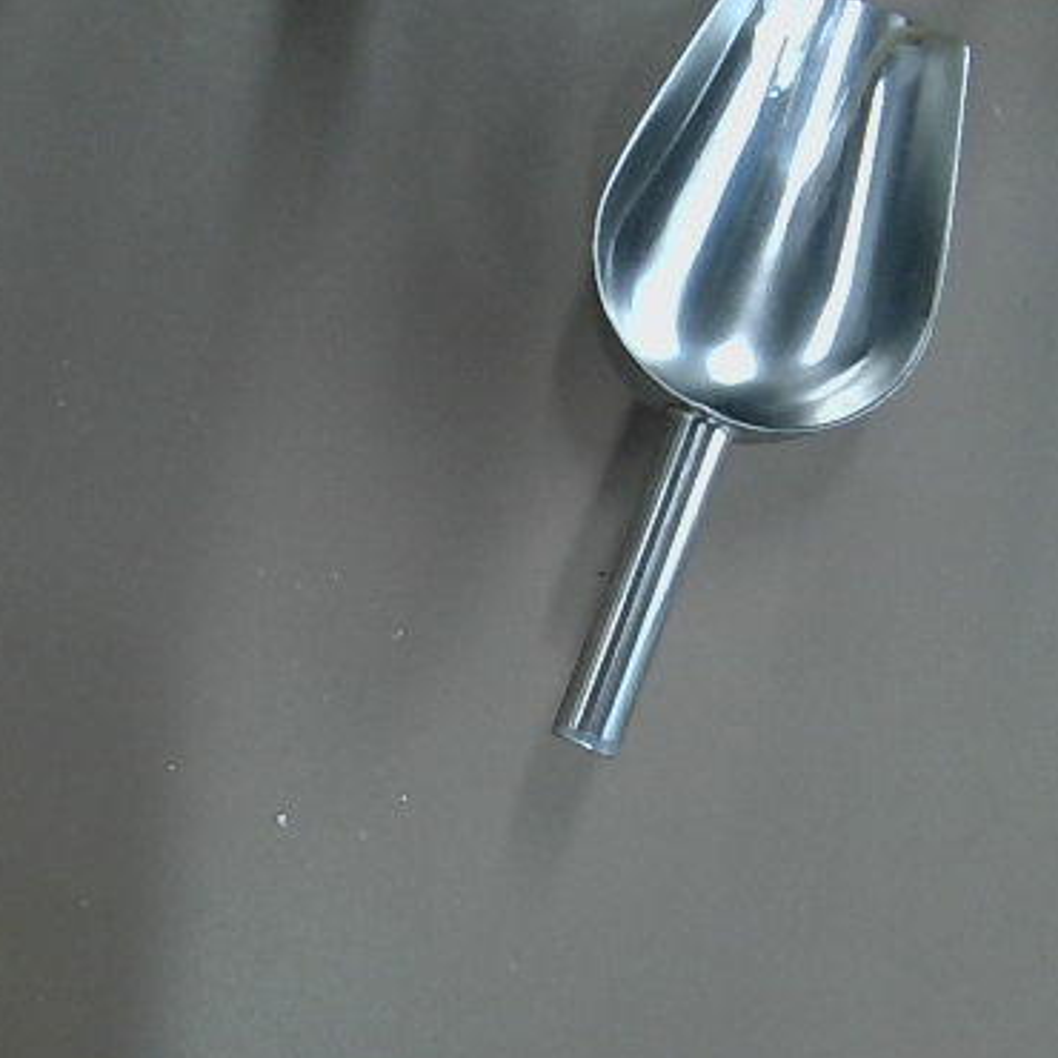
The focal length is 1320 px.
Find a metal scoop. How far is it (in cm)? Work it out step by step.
Pixel: (776, 201)
Endpoints: (560, 733), (878, 10)
Apparent size = √((878 - 560)² + (733 - 10)²) = 790 px
Real size ≈ 23.1 cm
Depth = focal length × real size / apparent size = 1320 × 23.1 / 790 = 38.6 cm
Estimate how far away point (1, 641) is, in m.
0.392
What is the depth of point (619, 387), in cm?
39.8
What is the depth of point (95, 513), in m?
0.392
